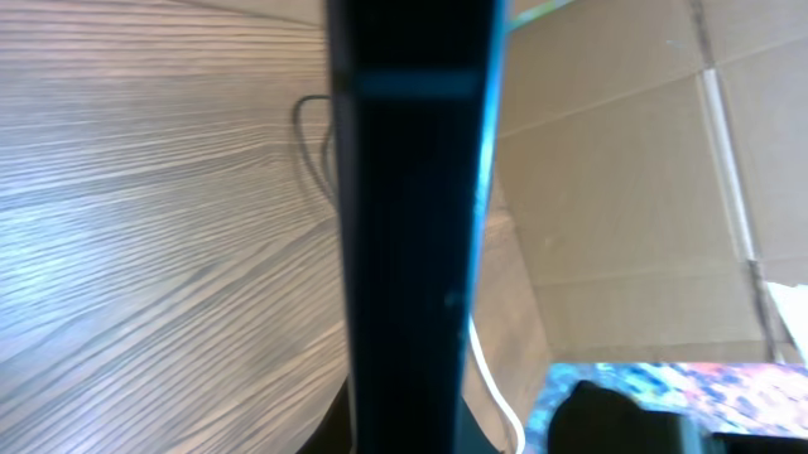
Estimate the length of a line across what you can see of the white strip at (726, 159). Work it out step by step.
True span ~ 36.7 cm
Opposite edges: (707, 70), (749, 258)
Apparent span = sqrt((749 - 707)**2 + (258 - 70)**2) = 193 px
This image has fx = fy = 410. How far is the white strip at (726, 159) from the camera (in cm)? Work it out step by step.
Depth = focal length * true span / apparent span = 410 * 36.7 / 193 = 78.0 cm
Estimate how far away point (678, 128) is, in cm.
78.3
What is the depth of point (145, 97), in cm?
35.9
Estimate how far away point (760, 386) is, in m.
0.862
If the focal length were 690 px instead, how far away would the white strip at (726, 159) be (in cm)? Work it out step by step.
Depth = focal length * true span / apparent span = 690 * 36.7 / 193 = 131.2 cm
